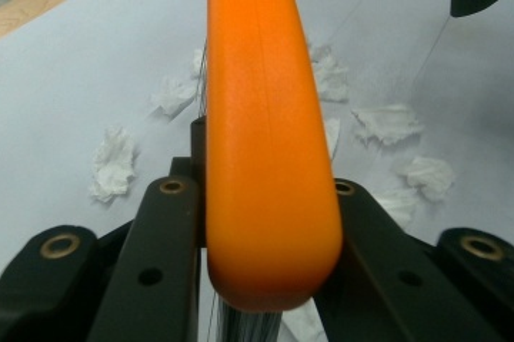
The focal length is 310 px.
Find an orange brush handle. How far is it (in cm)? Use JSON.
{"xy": [274, 237], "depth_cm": 6.3}
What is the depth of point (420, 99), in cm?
27.2
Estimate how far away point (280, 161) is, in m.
0.069
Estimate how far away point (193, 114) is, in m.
0.268
